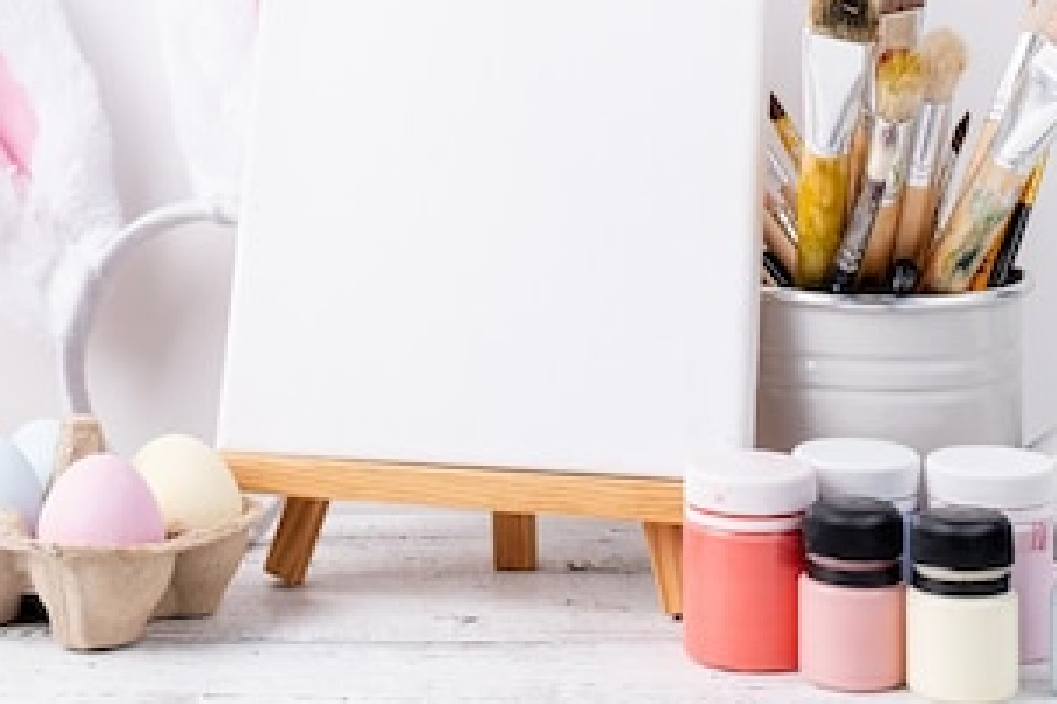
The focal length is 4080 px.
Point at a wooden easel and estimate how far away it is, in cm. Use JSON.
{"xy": [467, 495], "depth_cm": 144.3}
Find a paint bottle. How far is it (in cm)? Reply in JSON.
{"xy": [743, 558], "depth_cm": 136.8}
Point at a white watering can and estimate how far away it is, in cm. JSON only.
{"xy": [981, 369], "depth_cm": 145.2}
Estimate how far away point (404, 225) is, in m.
1.476
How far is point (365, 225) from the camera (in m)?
1.480
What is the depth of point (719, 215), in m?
1.449
